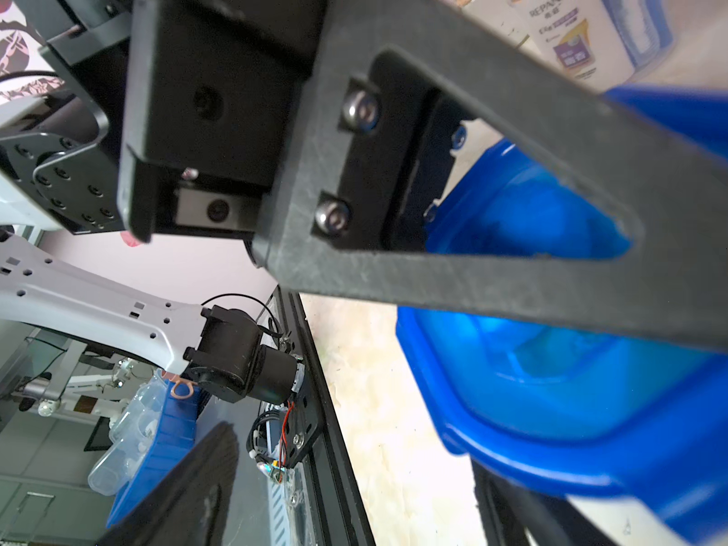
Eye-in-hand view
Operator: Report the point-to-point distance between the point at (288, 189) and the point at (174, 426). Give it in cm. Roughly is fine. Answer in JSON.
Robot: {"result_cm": 84}
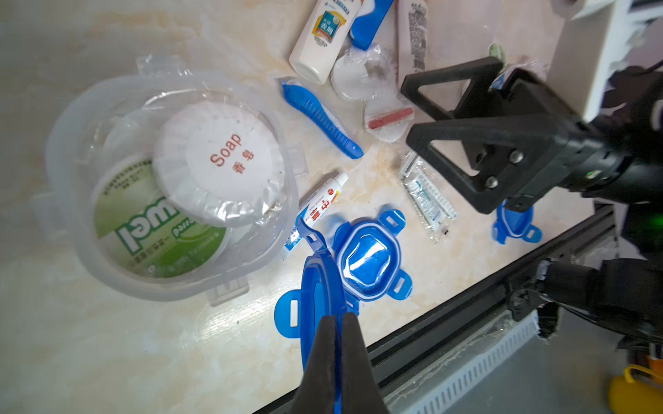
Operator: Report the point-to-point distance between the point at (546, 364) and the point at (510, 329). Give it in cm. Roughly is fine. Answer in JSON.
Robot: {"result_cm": 14}
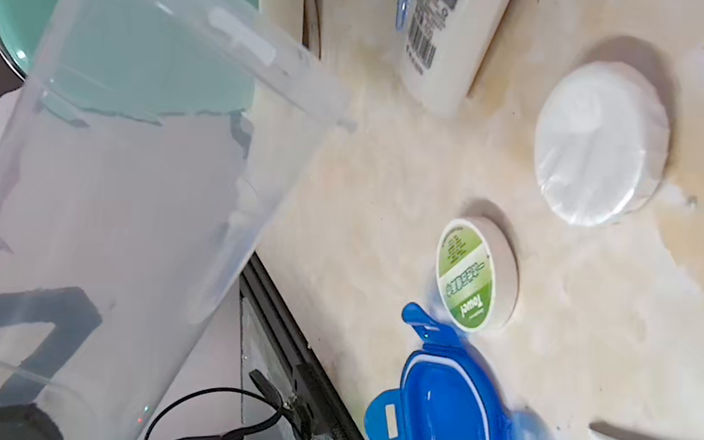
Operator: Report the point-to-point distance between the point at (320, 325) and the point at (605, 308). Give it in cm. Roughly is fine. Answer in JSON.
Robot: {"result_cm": 28}
